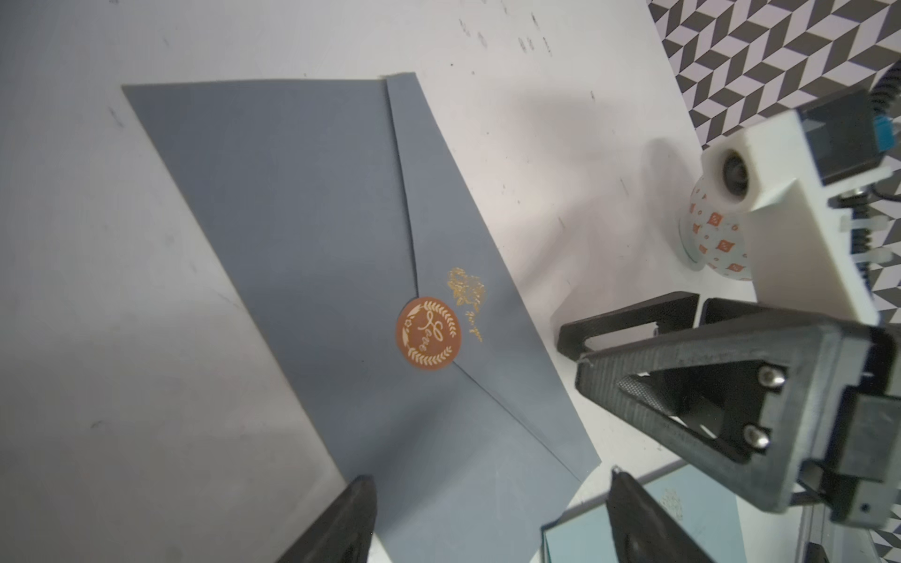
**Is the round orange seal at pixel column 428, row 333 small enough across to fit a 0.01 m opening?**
no

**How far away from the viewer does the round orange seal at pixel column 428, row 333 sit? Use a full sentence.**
Seen from the camera, the round orange seal at pixel column 428, row 333 lies at a depth of 14.5 cm.

